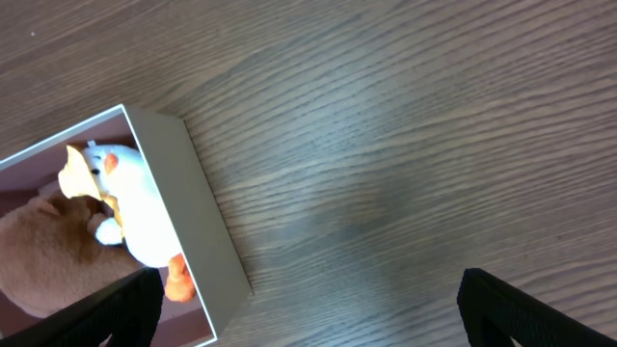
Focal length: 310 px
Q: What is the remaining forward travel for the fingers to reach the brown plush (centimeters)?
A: Approx. 13.1 centimetres.
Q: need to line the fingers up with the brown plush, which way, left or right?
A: Left.
